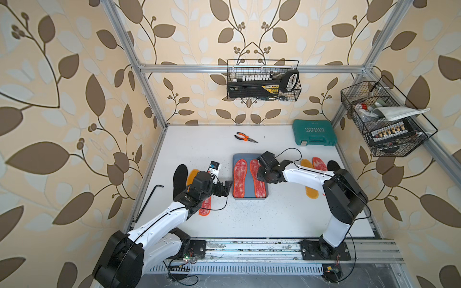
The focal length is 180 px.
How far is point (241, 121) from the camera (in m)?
1.247
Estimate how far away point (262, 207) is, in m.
0.880
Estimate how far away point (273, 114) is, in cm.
120.2
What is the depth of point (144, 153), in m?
1.031
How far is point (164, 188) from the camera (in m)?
0.943
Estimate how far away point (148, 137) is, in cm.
107.6
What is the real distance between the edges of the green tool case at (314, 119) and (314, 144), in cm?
17.8
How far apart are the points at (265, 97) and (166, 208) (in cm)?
66.4
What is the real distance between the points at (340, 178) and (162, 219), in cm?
54.1
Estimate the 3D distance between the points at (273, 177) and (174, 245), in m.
0.426
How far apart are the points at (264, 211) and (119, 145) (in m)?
0.753
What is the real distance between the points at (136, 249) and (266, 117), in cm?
100.8
